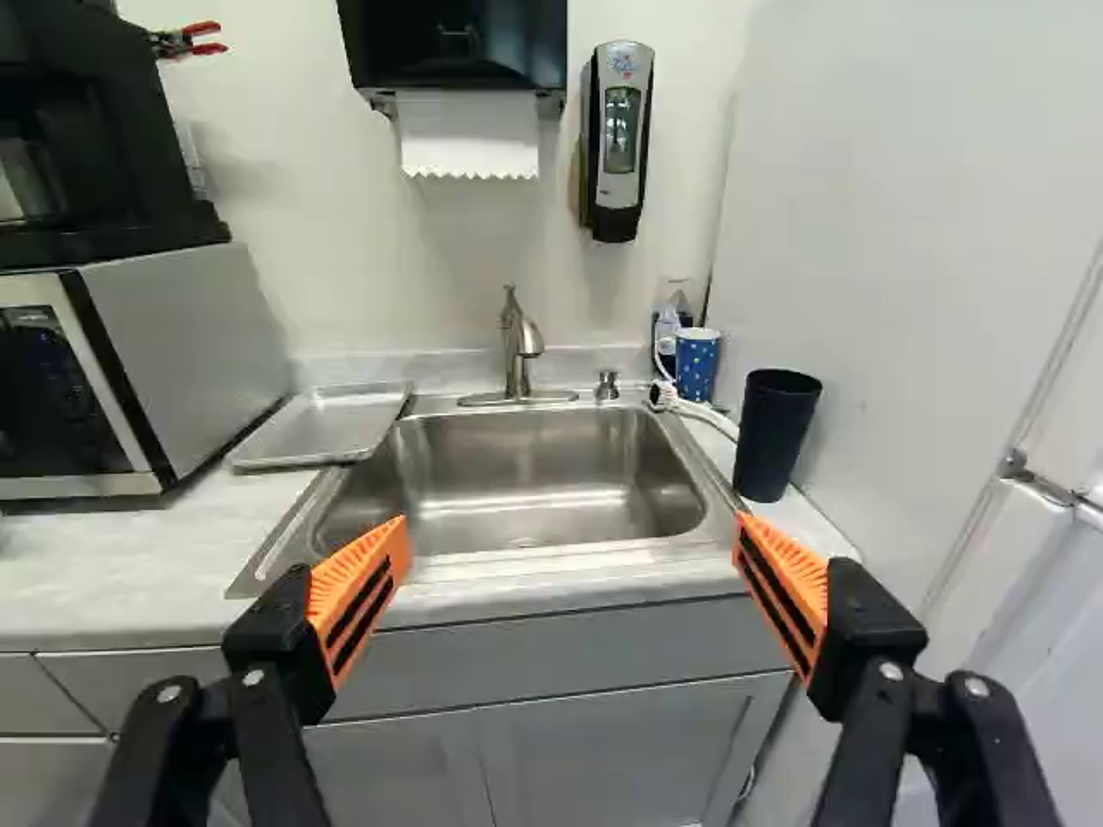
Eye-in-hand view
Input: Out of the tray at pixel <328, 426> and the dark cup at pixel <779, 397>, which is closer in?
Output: dark cup
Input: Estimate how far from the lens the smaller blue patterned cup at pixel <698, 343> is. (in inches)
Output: 31.6
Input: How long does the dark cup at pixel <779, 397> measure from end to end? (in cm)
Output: 18.2
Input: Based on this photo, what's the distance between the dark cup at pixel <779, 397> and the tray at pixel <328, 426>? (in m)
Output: 0.762
